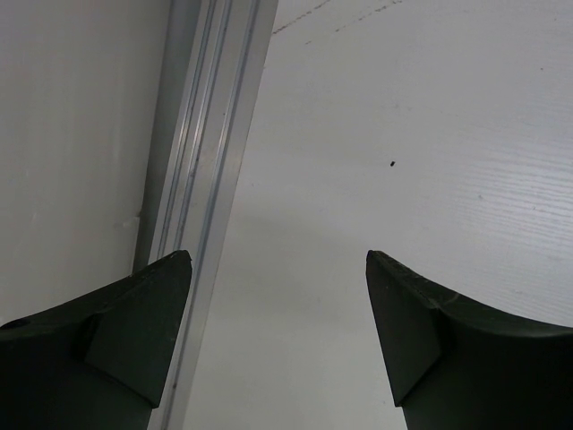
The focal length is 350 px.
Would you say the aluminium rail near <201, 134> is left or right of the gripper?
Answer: left
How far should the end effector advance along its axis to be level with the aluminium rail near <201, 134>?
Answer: 21.9 cm
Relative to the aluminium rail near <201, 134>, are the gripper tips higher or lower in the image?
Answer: lower
